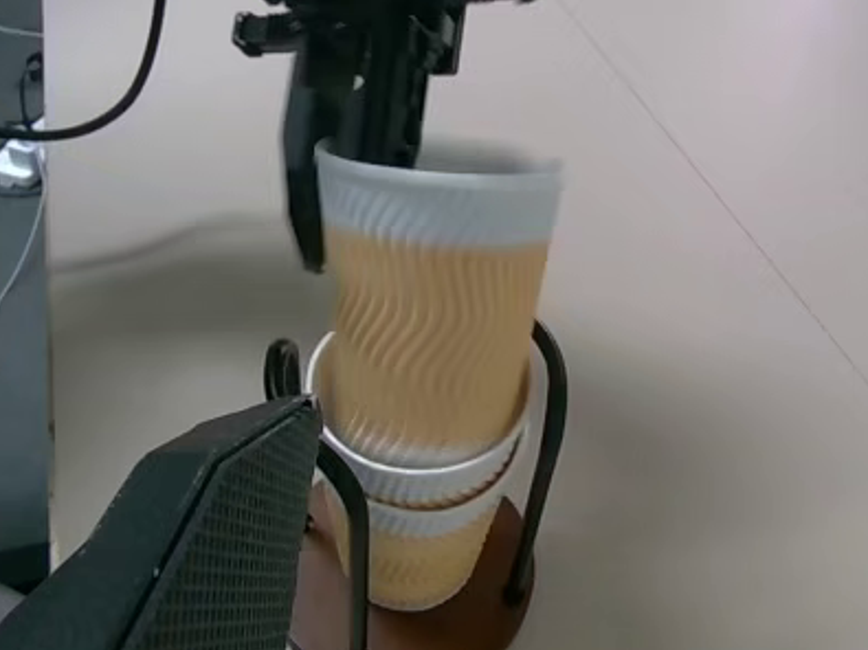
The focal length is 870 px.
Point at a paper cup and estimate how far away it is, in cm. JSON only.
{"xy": [438, 244], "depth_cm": 22.0}
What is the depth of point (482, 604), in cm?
33.7
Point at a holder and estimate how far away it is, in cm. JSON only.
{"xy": [363, 648], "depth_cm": 30.1}
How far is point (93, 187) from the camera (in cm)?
47.5
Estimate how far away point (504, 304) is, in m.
0.24
